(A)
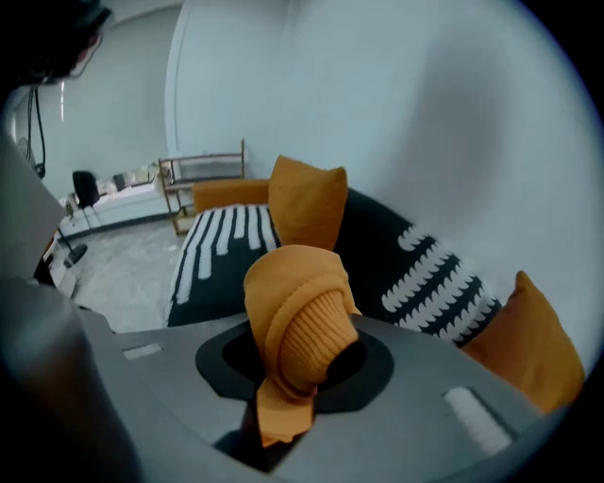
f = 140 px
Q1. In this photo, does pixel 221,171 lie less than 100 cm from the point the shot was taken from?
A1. no

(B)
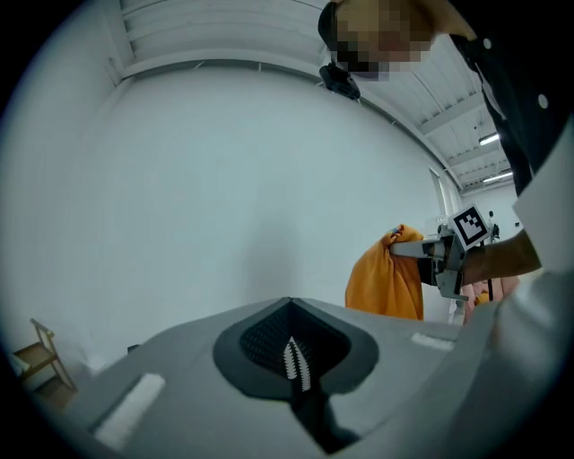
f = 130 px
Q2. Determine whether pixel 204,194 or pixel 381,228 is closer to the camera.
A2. pixel 204,194

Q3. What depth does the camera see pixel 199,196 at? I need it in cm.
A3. 53.9 cm

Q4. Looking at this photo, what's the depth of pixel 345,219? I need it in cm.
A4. 75.5 cm

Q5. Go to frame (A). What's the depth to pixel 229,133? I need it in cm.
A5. 105.9 cm

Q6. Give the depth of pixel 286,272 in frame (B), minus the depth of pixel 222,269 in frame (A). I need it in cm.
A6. 19.1 cm

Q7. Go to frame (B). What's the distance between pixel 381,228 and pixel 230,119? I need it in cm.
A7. 120.0 cm

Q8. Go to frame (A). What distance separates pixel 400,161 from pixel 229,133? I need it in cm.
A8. 143.6 cm

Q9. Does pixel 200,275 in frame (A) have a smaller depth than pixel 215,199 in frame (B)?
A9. yes

